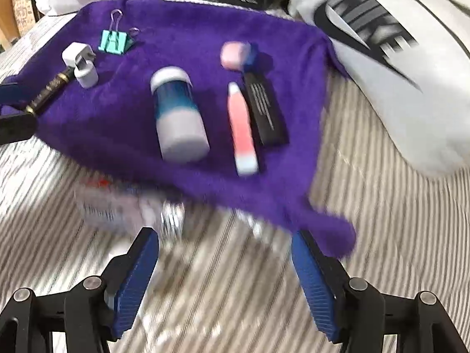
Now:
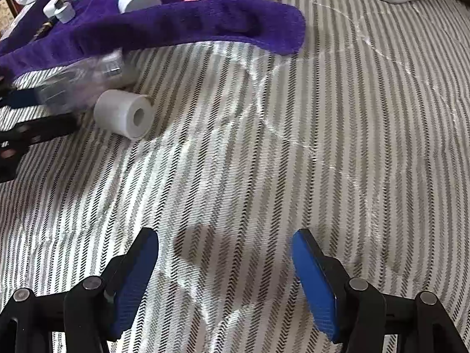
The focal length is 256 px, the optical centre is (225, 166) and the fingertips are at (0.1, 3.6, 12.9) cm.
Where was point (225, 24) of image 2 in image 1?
[278, 223]
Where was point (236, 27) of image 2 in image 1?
[288, 229]
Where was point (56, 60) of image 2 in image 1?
[69, 152]
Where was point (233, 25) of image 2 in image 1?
[287, 227]
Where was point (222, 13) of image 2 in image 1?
[281, 218]
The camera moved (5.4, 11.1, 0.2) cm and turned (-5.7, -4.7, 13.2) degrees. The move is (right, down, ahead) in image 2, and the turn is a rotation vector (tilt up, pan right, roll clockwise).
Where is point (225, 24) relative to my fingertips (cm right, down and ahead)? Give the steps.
Same point in image 1: (278, 223)
Lens distortion: too large to triangulate
Depth by eye ≈ 16.0 cm
Right of the camera ≈ 0.0 cm
Down from the camera ≈ -10.0 cm
Offset = (right, down, depth) - fingertips = (0.0, -10.0, 16.0) - (0.1, 3.6, 12.9) = (-0.1, -13.6, 3.1) cm
Between the fingers? no
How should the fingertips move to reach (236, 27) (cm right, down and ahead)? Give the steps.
Same point in image 1: (288, 229)
Lens distortion: too large to triangulate
Depth by eye ≈ 15.9 cm
Right of the camera ≈ 0.7 cm
Down from the camera ≈ -9.7 cm
Offset = (right, down, depth) - fingertips = (0.7, -9.7, 15.9) - (0.1, 3.6, 12.9) = (0.6, -13.3, 3.0) cm
Between the fingers? no
